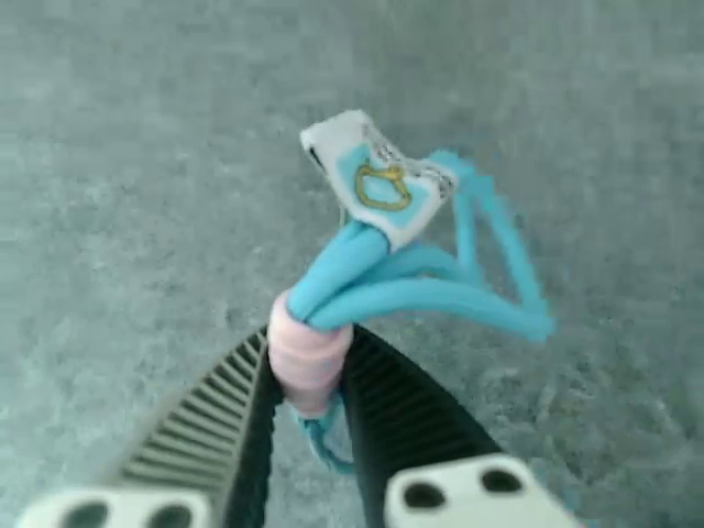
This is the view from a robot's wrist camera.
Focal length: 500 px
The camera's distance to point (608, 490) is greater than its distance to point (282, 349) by 9.1 centimeters.
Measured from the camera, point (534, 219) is 19.0 centimeters away.
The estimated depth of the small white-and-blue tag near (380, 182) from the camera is 9.4 centimeters.
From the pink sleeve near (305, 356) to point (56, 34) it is 18.5 centimeters.
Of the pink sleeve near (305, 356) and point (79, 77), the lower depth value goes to the pink sleeve near (305, 356).
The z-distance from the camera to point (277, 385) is 11.0 centimeters.
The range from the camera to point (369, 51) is 19.2 centimeters.
